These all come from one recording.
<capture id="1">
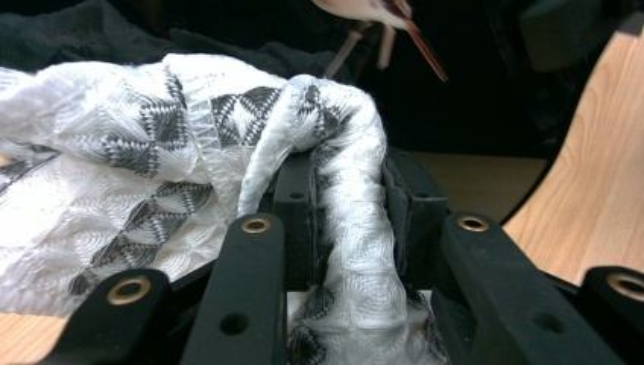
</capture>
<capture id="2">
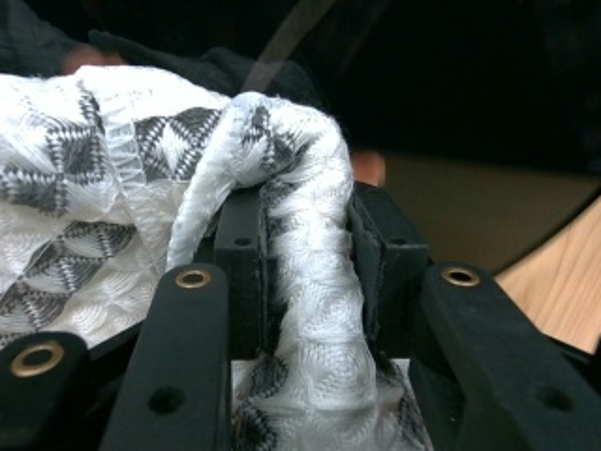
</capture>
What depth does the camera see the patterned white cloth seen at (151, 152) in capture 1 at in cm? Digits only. 8.9
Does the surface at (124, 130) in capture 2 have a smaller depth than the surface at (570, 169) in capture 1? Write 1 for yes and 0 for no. 1
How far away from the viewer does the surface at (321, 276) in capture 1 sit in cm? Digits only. 8.4
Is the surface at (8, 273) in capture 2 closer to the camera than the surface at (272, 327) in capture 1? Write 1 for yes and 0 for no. 0
